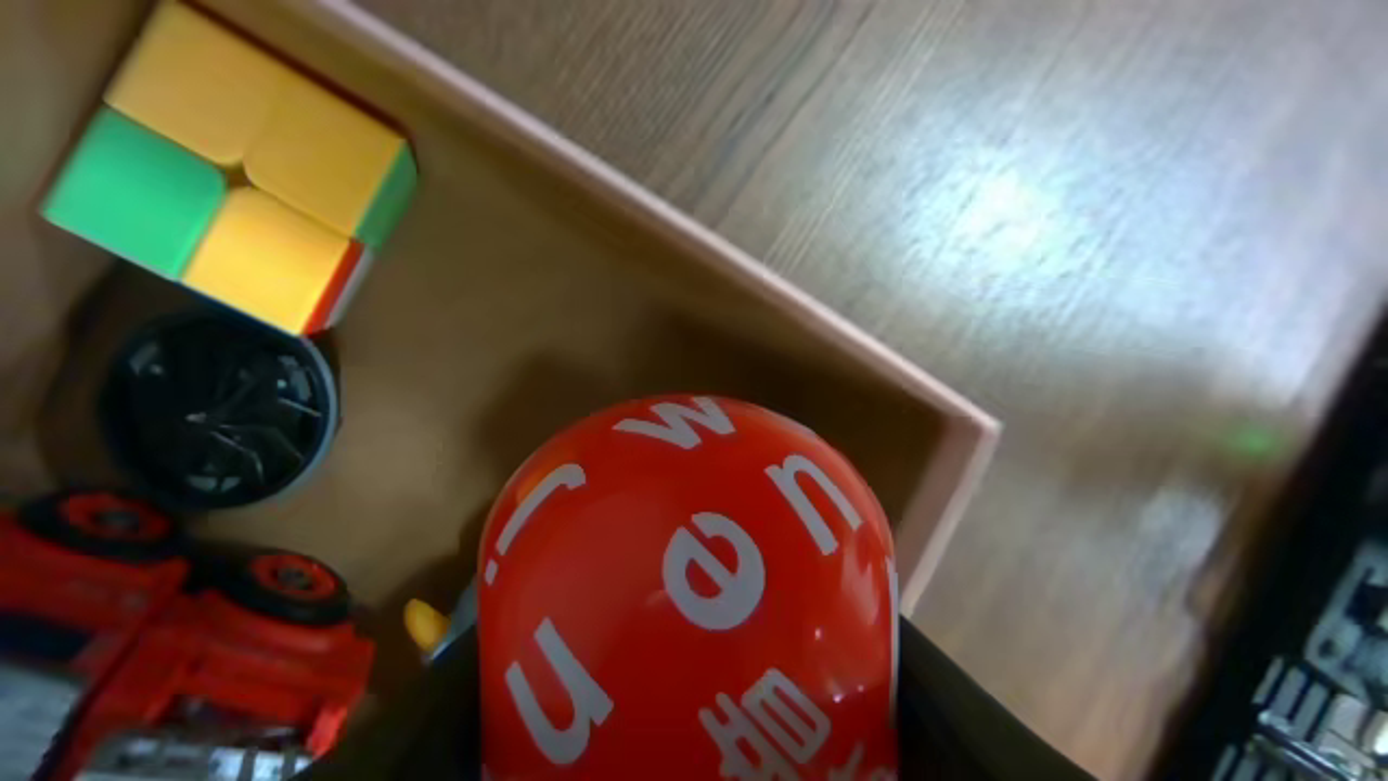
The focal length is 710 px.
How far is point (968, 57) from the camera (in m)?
0.249
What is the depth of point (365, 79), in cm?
13.0
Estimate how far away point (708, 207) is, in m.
0.227
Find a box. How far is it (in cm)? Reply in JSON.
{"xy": [556, 302], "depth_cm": 21.4}
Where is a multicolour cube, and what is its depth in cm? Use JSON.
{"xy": [239, 181], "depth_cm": 14.5}
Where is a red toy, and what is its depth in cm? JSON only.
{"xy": [243, 647], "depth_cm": 16.3}
